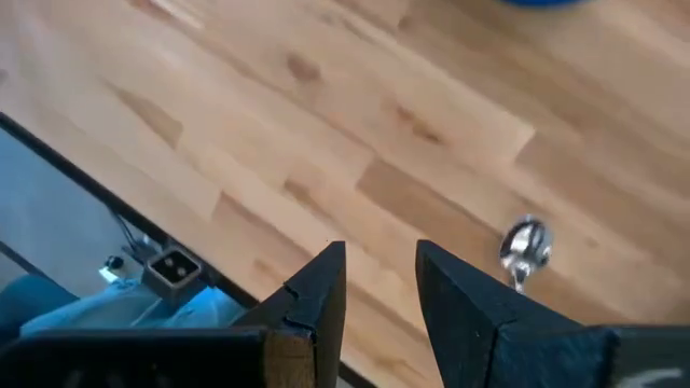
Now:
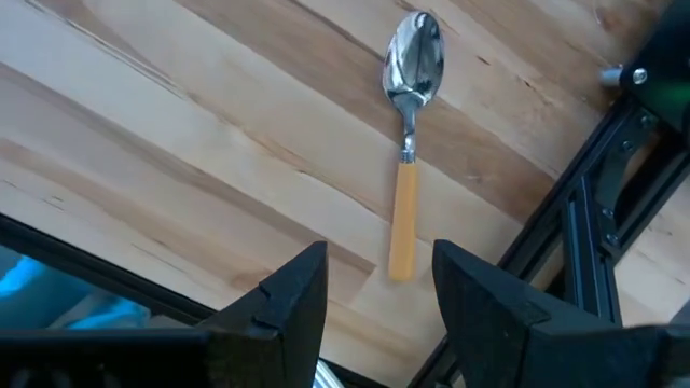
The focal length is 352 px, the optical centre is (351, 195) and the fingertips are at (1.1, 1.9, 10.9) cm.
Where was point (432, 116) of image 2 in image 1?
[538, 278]
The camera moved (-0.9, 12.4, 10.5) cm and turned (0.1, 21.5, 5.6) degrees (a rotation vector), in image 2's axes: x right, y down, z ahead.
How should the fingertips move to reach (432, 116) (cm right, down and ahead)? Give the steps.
Match in image 1: (538, 278)
Lens distortion: small
With the camera's turn undone = (538, 278) rotated by (-0.1, -21.5, -5.6) degrees = (397, 259)
Disparity in y = 259 - 116 = 143 px
Pixels from centre = 259 - 195 = 64 px
Depth = (focal length * move down - pixels from centre * move ahead) / disparity = (352 * 12.4 - 64 * 10.5) / 143 = (4364.8 - 672) / 143 = 3692.8 / 143 = 25.8 cm
Right of the camera = (x - centre x) * depth / focal length = (432 - 351) * 25.8 / 352 = 5.9 cm
Down from the camera = (y - centre y) * depth / focal length = (116 - 195) * 25.8 / 352 = -5.8 cm
From the fingertips = (right, down, depth) - fingertips = (5.9, -5.8, 25.8) - (1.1, 1.9, 10.9) = (4.8, -7.7, 14.9) cm
Would the fingertips close on that exact spot? no
